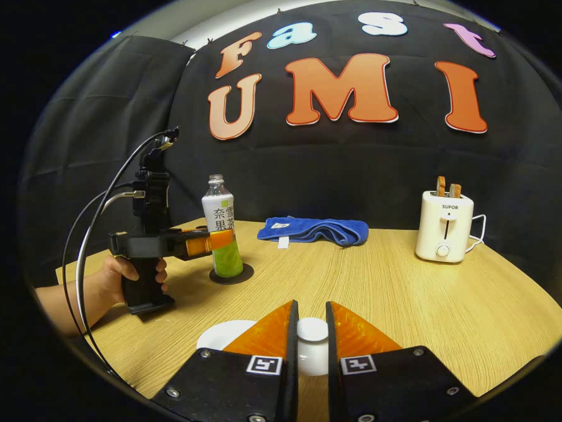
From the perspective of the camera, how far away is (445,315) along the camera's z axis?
0.17m

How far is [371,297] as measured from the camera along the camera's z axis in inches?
10.32

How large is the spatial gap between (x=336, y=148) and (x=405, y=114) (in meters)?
0.24

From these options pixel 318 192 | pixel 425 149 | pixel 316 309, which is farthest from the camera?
pixel 318 192

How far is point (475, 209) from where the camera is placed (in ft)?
1.20

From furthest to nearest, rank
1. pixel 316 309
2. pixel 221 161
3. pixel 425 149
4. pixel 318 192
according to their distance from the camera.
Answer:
pixel 221 161 → pixel 318 192 → pixel 425 149 → pixel 316 309

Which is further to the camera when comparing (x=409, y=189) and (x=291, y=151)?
(x=291, y=151)

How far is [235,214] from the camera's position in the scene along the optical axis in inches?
32.05

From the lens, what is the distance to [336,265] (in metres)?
0.40

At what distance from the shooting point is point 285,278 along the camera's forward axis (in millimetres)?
359

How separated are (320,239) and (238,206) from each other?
38.7cm

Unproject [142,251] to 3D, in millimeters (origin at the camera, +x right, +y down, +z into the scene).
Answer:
(-167, 52, 191)

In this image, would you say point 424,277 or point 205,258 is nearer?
point 424,277

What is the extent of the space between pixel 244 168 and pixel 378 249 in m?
0.55

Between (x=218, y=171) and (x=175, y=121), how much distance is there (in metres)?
0.48

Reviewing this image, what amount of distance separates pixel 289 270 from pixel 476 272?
403mm

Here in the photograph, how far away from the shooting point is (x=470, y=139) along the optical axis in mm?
320

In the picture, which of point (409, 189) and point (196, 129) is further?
point (196, 129)

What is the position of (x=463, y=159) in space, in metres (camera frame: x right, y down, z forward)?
(0.487, -0.168, 0.353)

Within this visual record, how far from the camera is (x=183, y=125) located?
2.718 ft

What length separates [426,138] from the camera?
40.2cm

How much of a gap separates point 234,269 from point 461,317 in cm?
39.8

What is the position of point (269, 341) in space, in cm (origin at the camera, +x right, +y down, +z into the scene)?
(-1.0, 8.3, 9.0)
